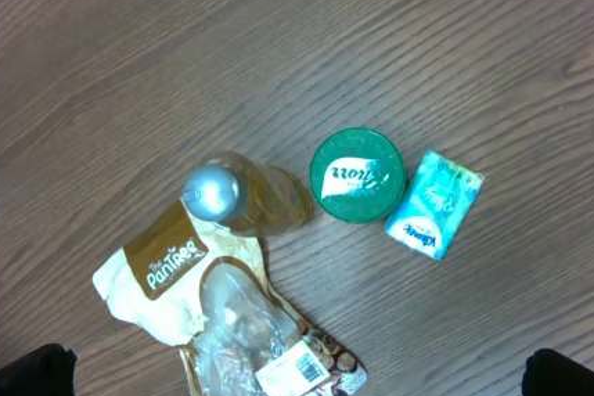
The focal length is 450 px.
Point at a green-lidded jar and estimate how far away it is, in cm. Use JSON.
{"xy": [359, 175], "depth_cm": 29.9}
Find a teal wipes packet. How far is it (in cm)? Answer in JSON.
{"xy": [423, 223], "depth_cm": 35.2}
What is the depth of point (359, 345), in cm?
38.6
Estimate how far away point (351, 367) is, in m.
0.38
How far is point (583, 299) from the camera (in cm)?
35.5
